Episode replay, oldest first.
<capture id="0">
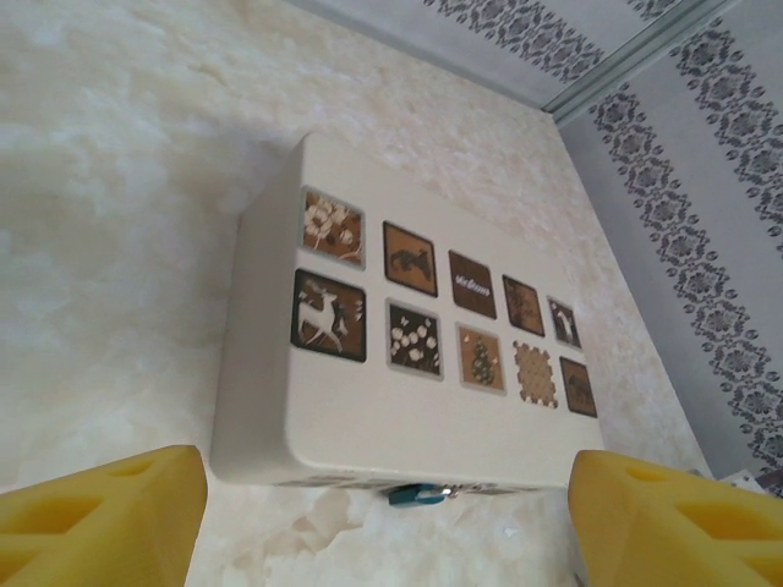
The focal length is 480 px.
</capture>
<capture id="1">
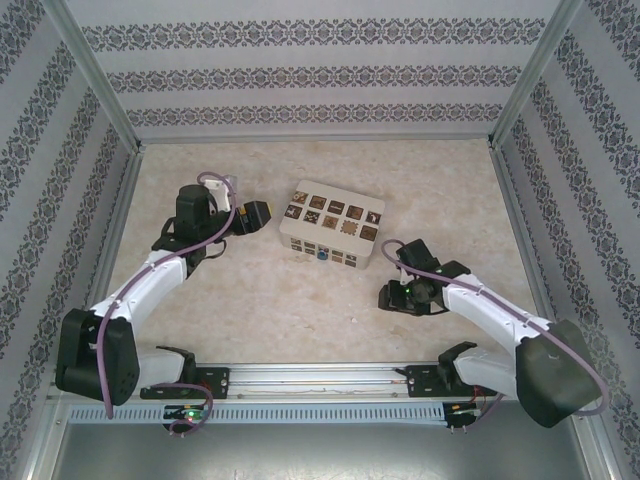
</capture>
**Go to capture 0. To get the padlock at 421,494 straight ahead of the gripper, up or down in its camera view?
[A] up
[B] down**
[B] down

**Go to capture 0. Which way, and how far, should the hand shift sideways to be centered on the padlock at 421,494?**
right: 2.0 cm

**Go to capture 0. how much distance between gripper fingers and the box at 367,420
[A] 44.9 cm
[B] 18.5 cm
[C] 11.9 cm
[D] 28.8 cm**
[C] 11.9 cm

